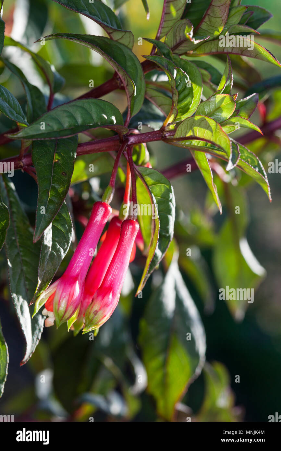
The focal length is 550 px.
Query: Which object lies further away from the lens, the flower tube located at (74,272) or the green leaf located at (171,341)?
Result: green leaf
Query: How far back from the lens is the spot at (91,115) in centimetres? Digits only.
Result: 17.2
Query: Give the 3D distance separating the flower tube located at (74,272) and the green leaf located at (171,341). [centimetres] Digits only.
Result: 13.5
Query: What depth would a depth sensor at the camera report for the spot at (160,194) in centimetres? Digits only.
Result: 18.8
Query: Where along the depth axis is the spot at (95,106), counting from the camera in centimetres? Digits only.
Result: 17.5
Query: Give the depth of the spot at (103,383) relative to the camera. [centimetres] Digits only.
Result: 38.2
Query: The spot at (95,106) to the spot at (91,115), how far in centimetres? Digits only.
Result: 0.5
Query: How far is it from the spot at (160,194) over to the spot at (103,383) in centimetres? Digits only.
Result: 23.0
